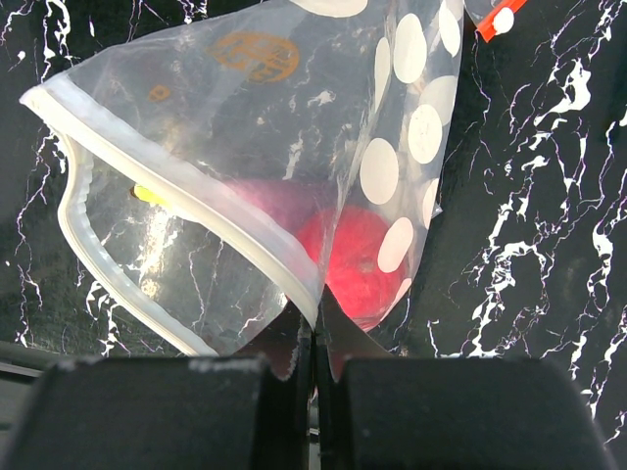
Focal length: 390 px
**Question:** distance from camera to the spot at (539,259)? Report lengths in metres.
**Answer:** about 0.350 meters

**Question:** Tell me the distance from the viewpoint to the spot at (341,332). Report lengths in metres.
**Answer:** about 0.093 meters

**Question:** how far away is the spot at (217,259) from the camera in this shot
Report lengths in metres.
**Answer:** about 0.341 meters

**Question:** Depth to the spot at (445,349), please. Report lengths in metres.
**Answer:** about 0.371 meters

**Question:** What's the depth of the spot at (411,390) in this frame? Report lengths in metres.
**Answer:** about 0.032 meters

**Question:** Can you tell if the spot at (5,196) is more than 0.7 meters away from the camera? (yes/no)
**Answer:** no

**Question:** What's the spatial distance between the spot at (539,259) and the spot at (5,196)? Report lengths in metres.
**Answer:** about 0.472 meters

